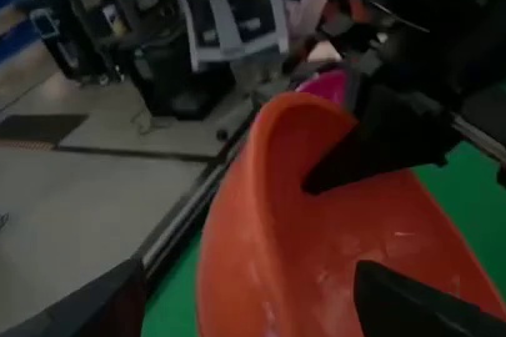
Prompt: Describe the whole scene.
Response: A large orange, curved container fills much of the view, with dark mechanical parts around it and a green surface beneath. Behind it are a bit of something pink, a pale grey floor and some blurry dark objects. The picture is dim and blurred.

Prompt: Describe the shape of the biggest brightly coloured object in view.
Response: It is a rounded, hollow bowl-like shape with a smooth curved rim.

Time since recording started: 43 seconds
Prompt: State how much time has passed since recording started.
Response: 43 seconds have passed since recording started.

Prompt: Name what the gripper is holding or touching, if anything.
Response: Possibly the orange container; contact is unclear

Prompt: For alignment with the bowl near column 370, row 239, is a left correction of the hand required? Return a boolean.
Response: false

